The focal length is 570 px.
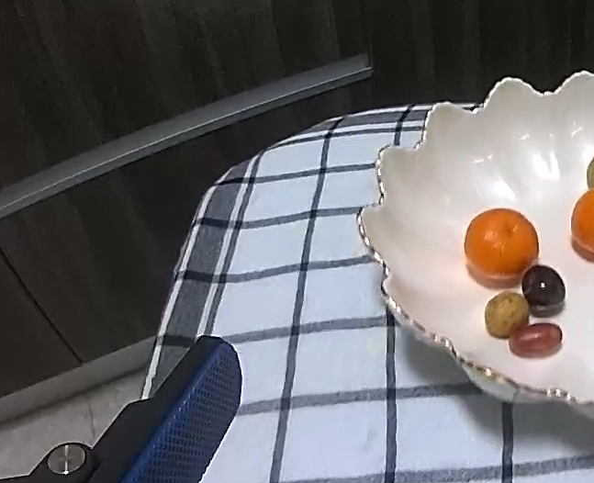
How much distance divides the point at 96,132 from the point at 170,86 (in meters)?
0.112

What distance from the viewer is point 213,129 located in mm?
727

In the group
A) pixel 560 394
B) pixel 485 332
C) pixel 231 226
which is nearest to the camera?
pixel 560 394

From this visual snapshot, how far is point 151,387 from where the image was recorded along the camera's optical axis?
1.108 feet

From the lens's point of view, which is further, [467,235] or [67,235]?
[67,235]

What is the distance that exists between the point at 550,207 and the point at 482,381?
0.190m

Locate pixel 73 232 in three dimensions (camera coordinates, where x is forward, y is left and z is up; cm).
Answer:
(75.4, 31.8, 0.5)

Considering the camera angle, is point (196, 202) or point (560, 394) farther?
point (196, 202)

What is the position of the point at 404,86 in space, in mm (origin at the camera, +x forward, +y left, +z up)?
(777, -149, 221)

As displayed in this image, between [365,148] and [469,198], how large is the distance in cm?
12.7

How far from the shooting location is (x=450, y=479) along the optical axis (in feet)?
0.858

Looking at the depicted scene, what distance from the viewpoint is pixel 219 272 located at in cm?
40.4

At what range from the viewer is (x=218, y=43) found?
663mm

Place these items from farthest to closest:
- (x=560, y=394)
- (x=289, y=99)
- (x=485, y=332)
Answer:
1. (x=289, y=99)
2. (x=485, y=332)
3. (x=560, y=394)

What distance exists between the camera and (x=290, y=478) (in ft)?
0.927

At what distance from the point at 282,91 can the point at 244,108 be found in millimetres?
55

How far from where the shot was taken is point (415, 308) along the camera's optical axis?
29.3 centimetres

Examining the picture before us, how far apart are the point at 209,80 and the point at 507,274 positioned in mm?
491

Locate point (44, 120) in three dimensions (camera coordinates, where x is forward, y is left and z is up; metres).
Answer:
(0.650, 0.326, 0.137)

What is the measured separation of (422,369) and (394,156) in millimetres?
137

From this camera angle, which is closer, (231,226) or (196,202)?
(231,226)

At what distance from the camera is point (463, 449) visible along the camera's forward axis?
271mm

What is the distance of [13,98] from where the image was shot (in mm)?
618
